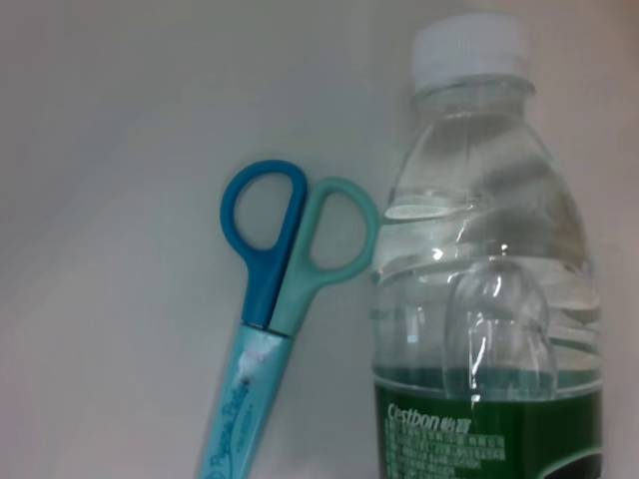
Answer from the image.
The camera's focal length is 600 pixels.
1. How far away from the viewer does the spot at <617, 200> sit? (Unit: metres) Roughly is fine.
Around 0.19 metres.
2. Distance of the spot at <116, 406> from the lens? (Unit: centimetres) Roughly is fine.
Approximately 21 centimetres.
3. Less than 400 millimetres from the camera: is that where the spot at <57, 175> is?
yes
